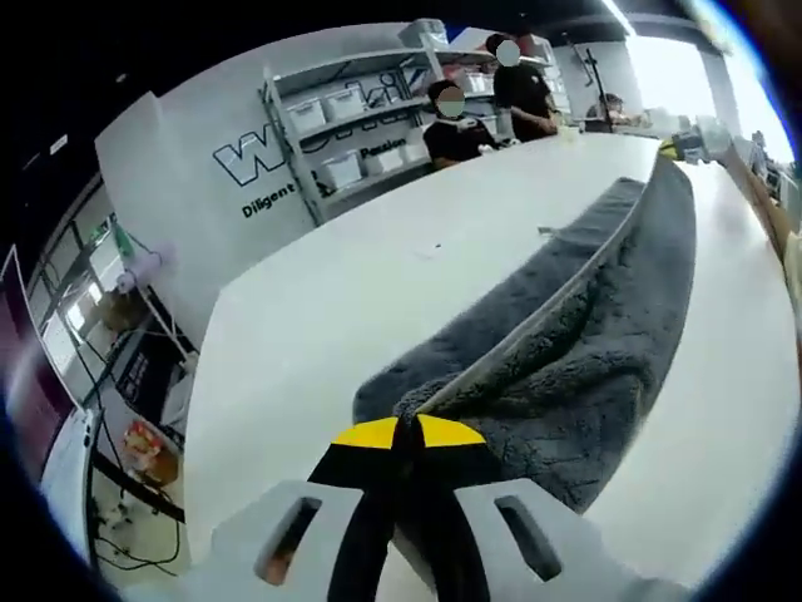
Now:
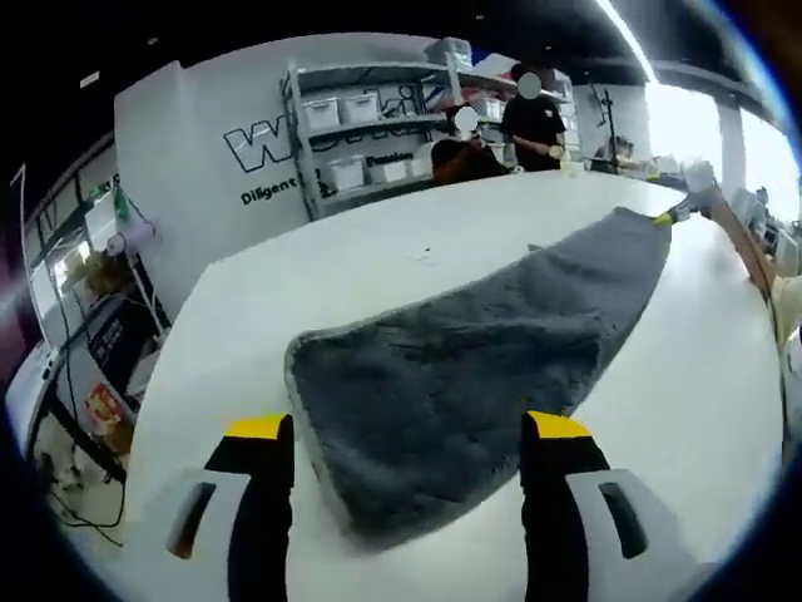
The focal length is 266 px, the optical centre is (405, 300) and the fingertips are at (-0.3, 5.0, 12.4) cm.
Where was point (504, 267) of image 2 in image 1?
[525, 264]
